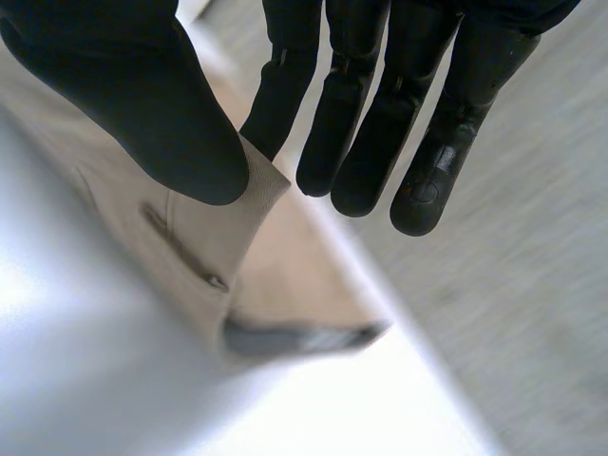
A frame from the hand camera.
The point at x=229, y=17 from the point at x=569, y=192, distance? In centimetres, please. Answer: 72.0
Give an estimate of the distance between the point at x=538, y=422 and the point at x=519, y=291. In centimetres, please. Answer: 16.9
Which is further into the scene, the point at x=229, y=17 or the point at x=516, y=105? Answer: point at x=229, y=17
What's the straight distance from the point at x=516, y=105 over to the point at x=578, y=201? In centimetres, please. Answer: 15.2
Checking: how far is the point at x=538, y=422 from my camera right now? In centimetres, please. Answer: 48.3
